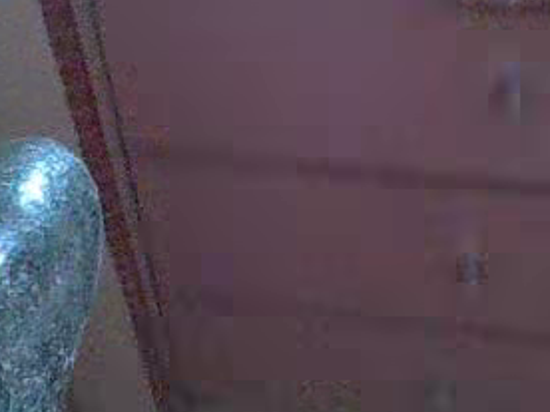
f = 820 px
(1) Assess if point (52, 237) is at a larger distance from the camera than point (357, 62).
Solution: no
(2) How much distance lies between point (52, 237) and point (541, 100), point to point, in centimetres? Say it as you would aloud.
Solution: forty-two centimetres
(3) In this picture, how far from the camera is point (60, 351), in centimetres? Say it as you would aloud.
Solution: nine centimetres
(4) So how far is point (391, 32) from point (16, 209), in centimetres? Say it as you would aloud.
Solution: thirty-nine centimetres
